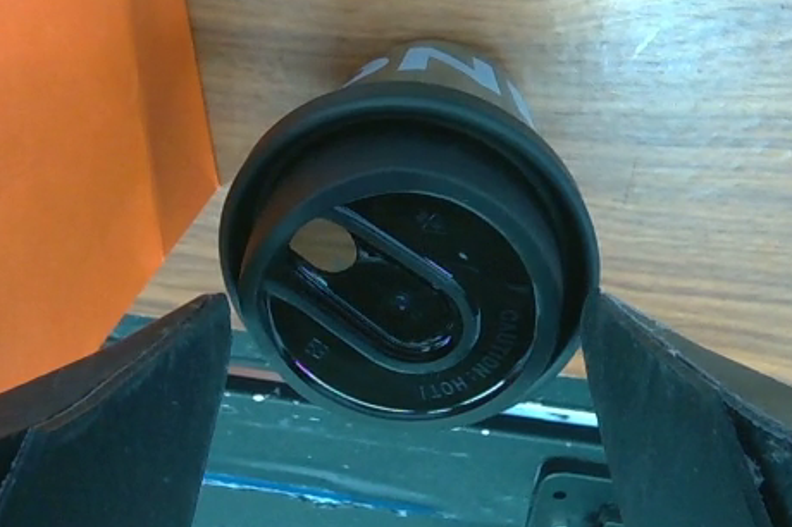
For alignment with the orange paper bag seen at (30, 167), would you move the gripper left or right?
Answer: left
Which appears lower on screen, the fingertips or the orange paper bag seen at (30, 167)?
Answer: the fingertips
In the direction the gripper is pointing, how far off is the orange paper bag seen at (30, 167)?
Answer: 2.7 cm
